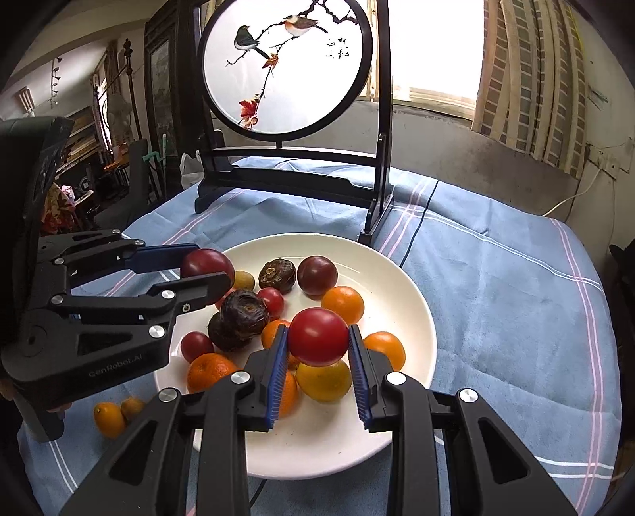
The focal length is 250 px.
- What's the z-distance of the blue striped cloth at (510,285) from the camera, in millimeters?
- ~253 mm
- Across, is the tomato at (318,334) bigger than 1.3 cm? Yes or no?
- Yes
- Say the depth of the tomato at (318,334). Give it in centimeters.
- ~10.8 cm
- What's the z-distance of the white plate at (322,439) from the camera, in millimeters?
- ~148 mm
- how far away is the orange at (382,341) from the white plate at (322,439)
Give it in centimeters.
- ~8.9 cm
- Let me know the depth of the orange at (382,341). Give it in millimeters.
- ~179 mm
